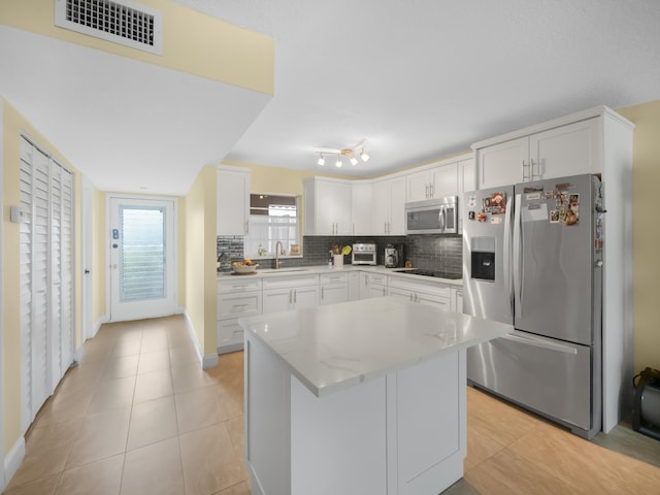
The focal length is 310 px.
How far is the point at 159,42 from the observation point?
1.38 m

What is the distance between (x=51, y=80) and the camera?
1505 millimetres

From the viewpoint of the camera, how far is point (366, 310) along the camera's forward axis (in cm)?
188

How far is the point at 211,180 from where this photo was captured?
3305 mm

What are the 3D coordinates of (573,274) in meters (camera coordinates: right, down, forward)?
(1.68, 0.19, 2.12)

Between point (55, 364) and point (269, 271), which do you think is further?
point (269, 271)

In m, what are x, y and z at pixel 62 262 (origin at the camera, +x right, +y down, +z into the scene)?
(-2.47, 0.14, 2.84)

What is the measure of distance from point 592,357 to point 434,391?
53.4 inches

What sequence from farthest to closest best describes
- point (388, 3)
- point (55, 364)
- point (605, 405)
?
1. point (55, 364)
2. point (605, 405)
3. point (388, 3)

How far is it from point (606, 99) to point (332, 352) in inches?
110

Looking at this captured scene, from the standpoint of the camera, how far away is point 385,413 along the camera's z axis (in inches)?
53.6

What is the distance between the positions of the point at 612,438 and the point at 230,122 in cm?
335

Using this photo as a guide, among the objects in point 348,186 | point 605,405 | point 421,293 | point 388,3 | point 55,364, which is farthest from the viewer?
point 348,186

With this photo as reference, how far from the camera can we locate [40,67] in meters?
1.40

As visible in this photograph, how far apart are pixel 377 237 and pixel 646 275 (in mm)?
3365

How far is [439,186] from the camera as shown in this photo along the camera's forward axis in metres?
3.75

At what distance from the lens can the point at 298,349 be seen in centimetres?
120

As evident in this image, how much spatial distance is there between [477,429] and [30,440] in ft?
10.1

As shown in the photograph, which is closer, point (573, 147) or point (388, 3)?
point (388, 3)

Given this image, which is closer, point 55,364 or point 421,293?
point 55,364

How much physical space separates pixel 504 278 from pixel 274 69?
2.27 m

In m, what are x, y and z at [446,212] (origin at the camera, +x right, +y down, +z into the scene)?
(1.36, -0.40, 3.60)

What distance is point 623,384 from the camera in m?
2.32
